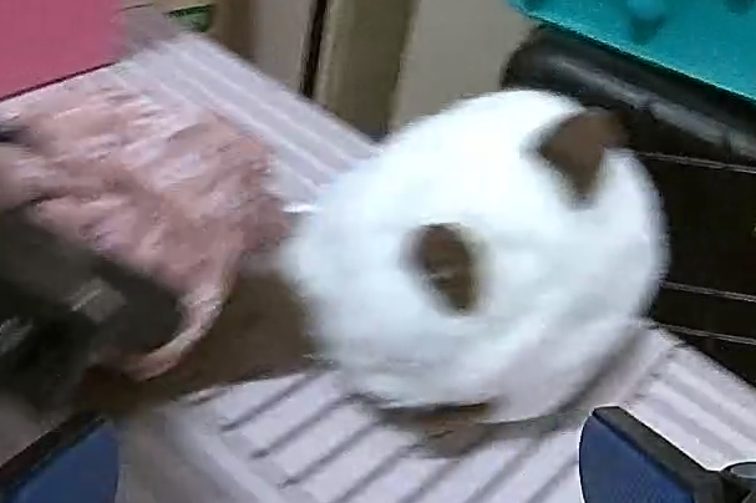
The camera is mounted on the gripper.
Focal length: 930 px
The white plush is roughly 7.1 centimeters across.
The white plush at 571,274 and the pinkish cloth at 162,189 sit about 9.3 centimeters from each other.
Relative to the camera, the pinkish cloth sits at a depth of 21.0 centimeters.
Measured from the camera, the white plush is 18.9 centimeters away.
